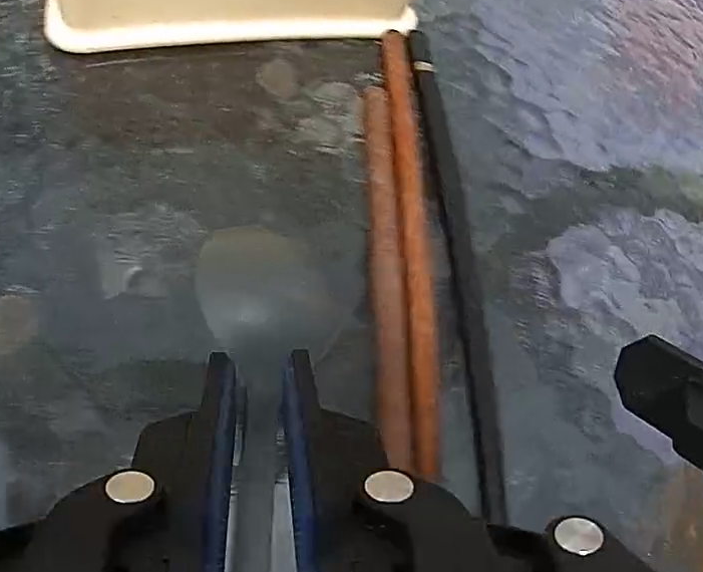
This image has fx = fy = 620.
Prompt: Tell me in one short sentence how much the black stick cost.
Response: I can't tell its price from the photo.

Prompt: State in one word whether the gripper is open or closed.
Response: Open

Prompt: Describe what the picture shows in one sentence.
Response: A black gripper with blue-lined fingers is around the handle of a translucent spoon on a mottled grey surface, with two reddish-brown sticks and a black stick to the right and the edge of a cream-coloured object at the top.

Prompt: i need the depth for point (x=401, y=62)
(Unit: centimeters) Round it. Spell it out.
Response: Twenty centimetres

